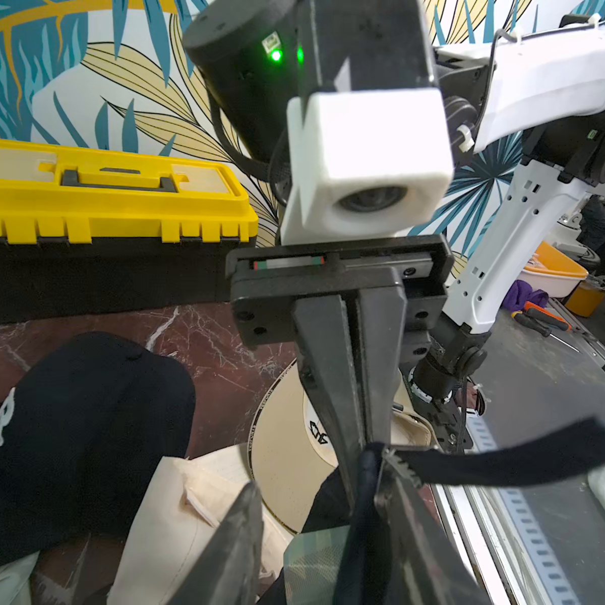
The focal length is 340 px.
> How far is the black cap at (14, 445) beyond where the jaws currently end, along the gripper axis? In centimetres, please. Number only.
13.7
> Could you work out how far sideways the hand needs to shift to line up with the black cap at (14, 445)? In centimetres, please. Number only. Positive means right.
-25.7
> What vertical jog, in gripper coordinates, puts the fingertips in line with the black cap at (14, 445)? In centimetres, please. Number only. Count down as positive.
13.8
